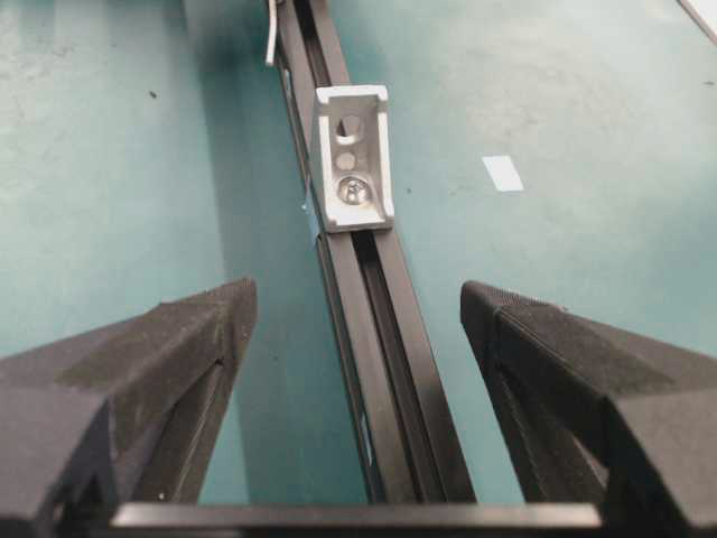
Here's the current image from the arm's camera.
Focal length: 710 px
**What is the true 3D distance from the spot at pixel <593, 233> to the spot at pixel <57, 290>? Roughly is fine.**
Just about 18 cm.

**What's the distance from my viewpoint to the spot at pixel <651, 138>? Roughly is fine.**
I'd estimate 29 cm.

**please estimate depth for the spot at pixel <212, 409>
Roughly is fine.**
I'd say 14 cm.

**distance from the spot at pixel <651, 138> to the spot at pixel <596, 136>? Roughly is fine.**
roughly 2 cm

**Please report the distance between the lens and the spot at pixel <593, 233>. Roughly is fine.**
Somewhere near 25 cm.

**Next: the spot at pixel <206, 79> or the spot at pixel <57, 290>, which is closer to the camera?**
The spot at pixel <57, 290>.

